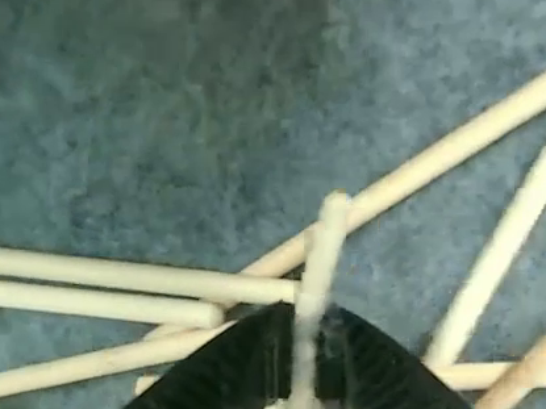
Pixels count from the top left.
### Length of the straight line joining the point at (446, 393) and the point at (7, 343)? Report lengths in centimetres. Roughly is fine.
11 centimeters or so.

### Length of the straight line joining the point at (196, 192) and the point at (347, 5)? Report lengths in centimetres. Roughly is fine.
5 centimeters or so.

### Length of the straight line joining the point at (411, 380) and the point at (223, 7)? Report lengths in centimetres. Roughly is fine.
8 centimeters or so.

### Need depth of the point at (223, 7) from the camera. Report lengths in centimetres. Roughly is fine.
Roughly 11 centimeters.

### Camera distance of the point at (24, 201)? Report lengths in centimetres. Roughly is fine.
Maybe 13 centimeters.

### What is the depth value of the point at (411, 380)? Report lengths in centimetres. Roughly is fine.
Around 10 centimeters.

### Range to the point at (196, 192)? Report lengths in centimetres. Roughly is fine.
Somewhere near 13 centimeters.

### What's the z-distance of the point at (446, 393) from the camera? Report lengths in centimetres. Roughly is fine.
The point at (446, 393) sits about 9 centimeters away.

